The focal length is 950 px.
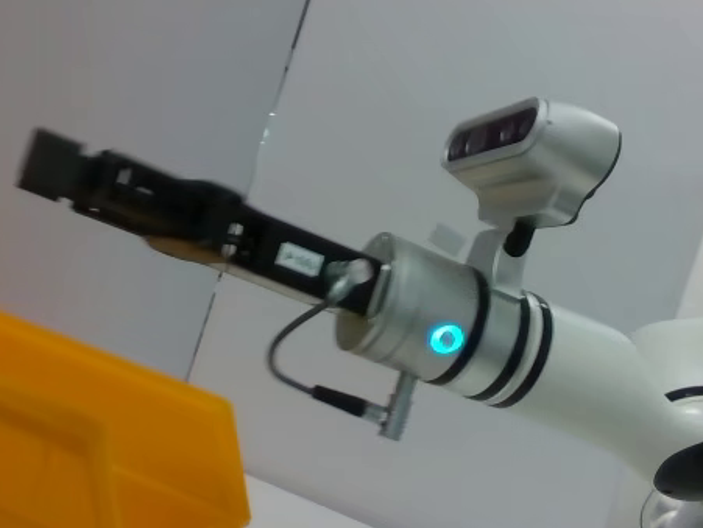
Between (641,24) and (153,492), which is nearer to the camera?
(153,492)

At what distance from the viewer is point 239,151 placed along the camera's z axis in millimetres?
853

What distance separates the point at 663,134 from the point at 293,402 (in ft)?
1.31

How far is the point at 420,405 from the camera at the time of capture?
0.84 meters

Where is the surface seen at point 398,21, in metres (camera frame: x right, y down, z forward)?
(0.042, -0.218, 0.860)

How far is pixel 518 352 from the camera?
501 mm

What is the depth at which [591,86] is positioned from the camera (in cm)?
81.6

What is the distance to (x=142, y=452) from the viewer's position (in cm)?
56.4

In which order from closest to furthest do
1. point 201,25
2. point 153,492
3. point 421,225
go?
point 153,492
point 201,25
point 421,225

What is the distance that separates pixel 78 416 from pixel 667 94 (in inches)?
22.73

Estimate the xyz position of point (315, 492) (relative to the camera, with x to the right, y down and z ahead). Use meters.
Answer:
(-0.033, 0.208, 0.857)

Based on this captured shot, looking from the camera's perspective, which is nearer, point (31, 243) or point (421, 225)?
point (31, 243)

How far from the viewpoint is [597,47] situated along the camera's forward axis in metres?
0.82

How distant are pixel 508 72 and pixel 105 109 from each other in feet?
1.17

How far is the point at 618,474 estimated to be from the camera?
799 mm

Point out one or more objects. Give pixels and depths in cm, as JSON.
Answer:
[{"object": "trash can", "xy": [52, 500], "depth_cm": 43.9}]

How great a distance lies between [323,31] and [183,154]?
7.78 inches

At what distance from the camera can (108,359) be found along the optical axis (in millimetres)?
578
